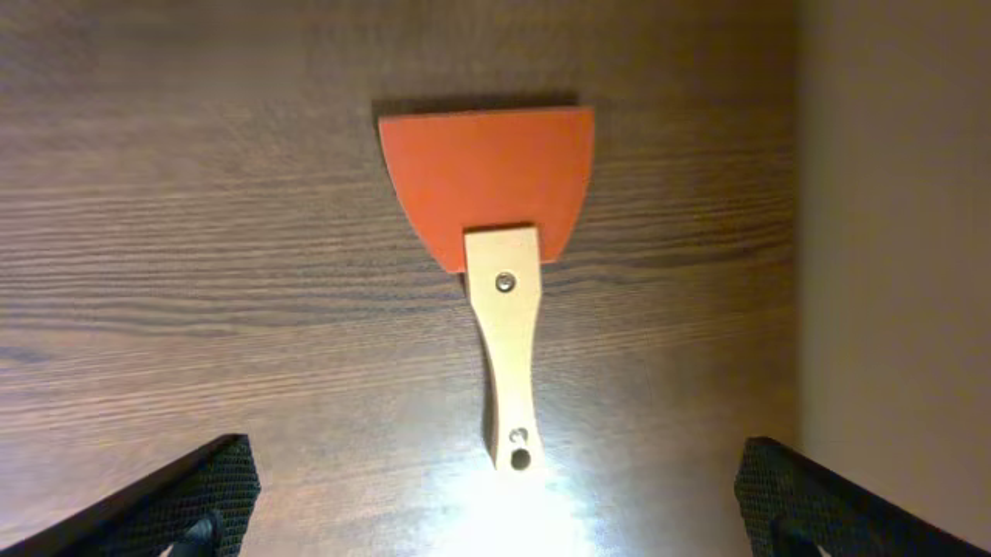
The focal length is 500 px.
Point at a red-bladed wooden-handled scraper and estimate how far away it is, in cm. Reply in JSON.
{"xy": [490, 169], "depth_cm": 23.2}
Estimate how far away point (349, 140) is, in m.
0.231
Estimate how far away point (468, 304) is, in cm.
25.0
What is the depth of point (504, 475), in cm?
24.7
